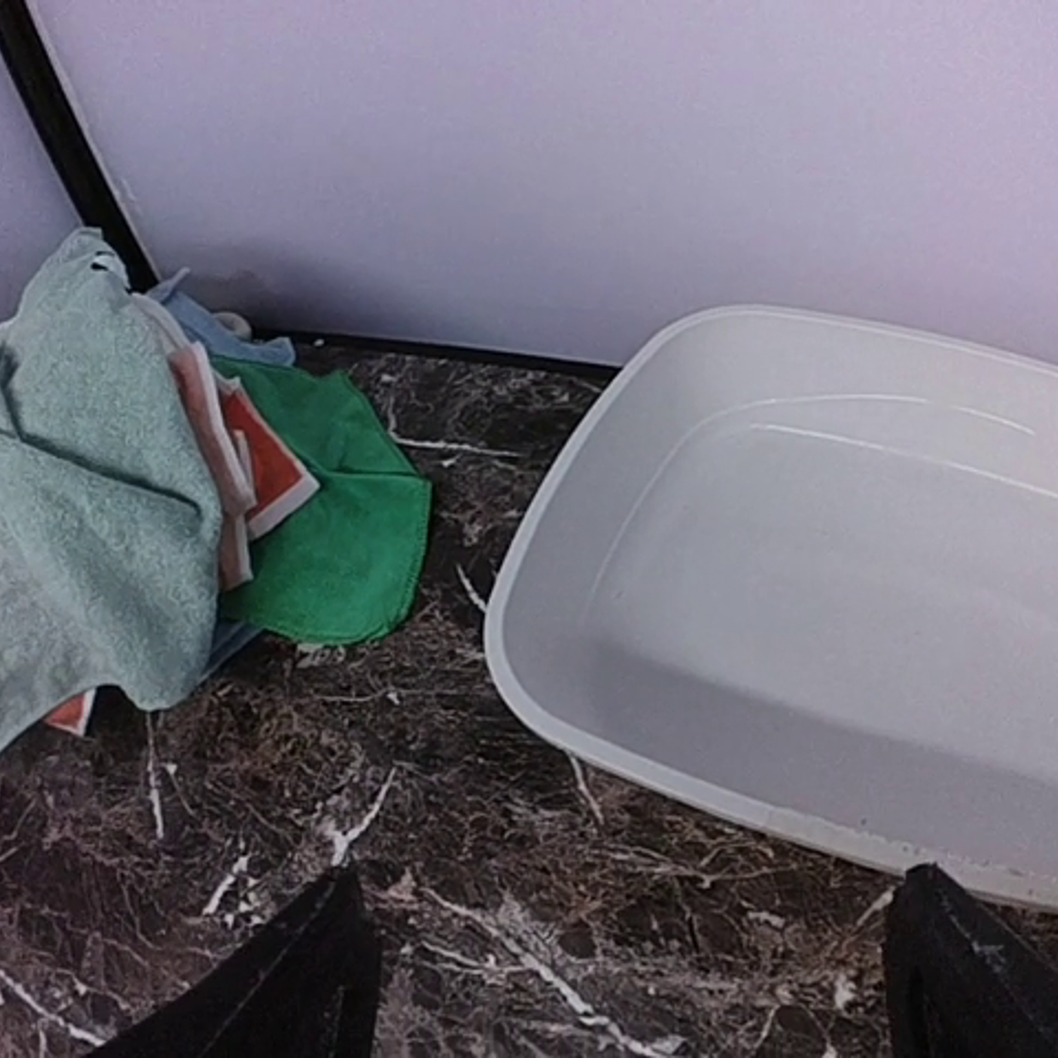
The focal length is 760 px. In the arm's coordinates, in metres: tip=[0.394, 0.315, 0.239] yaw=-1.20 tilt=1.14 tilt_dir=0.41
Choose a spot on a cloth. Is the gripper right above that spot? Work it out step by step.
Cloth: pixel (82, 512)
Spot straight below the gripper: (681, 1011)
Gap right in the image ≈ -0.264 m
Gap up in the image ≈ 0.173 m
Image right, in the arm's axes = (cos(yaw), sin(yaw)) = (cos(-1.20), sin(-1.20)) = (0.362, -0.932)
Image up, in the arm's axes = (-sin(yaw), cos(yaw)) = (0.932, 0.362)
Move = gap right × image right + gap up × image up = -0.264 × (0.362, -0.932) + 0.173 × (0.932, 0.362) = (0.066, 0.309) m
Target = tip + move = (0.394, 0.315) + (0.066, 0.309) = (0.460, 0.624) m
Distance to move = √(0.066² + 0.309²) = 0.316 m
Lined up (within 0.02 m)? 0.316 ≥ 0.02, so no
